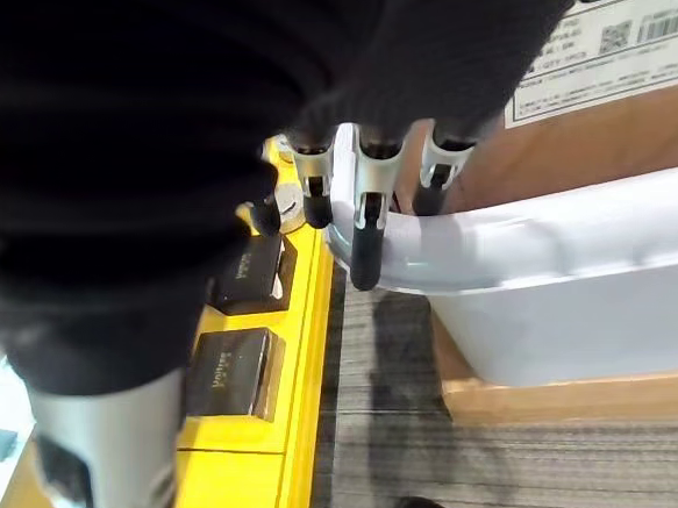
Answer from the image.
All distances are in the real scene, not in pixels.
Input: how far pixel [358, 240] from pixel [605, 431]
Output: about 0.519 m
Input: Is pixel [277, 242] in excess of 1.1 m from the lens? (yes/no)
Output: no
Input: checking depth order, pixel [273, 376] or pixel [371, 433] nearer the camera?
Output: pixel [273, 376]
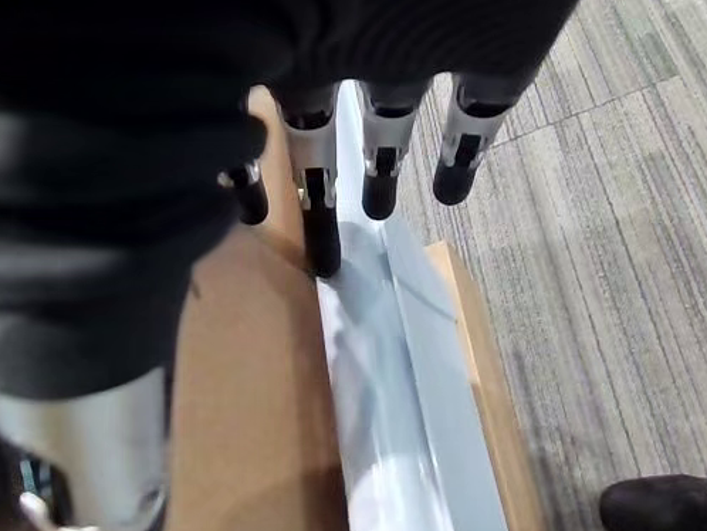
Input: how far pixel [561, 479] from pixel [359, 436]
Output: about 0.503 m
Input: Is pixel [119, 504] in excess of 0.03 m from the lens? (yes/no)
Output: yes
Input: checking depth order, pixel [499, 293] or pixel [561, 479] nearer the camera?
Output: pixel [561, 479]
